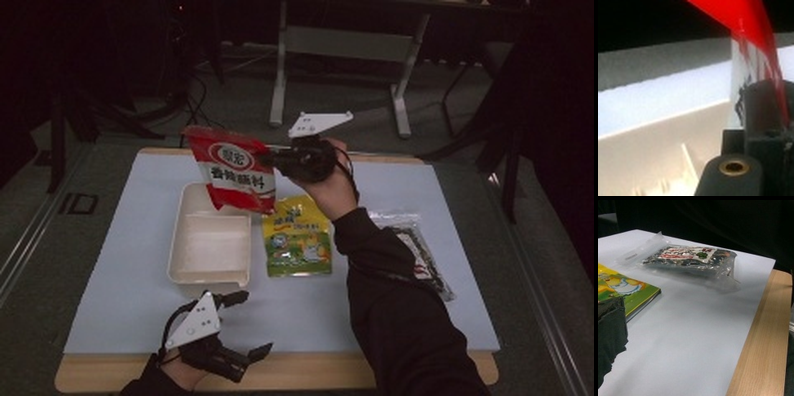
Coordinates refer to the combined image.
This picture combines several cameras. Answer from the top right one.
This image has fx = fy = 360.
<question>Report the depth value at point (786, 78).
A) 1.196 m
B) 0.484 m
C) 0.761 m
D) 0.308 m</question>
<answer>B</answer>
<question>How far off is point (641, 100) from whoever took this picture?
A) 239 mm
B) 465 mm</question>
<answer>B</answer>
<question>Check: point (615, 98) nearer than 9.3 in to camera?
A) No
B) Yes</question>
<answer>A</answer>
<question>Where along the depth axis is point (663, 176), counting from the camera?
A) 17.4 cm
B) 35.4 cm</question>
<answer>B</answer>
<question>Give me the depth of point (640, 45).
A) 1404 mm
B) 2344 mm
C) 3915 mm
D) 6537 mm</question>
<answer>A</answer>
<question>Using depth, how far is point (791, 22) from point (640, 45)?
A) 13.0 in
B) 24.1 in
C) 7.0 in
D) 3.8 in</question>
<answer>B</answer>
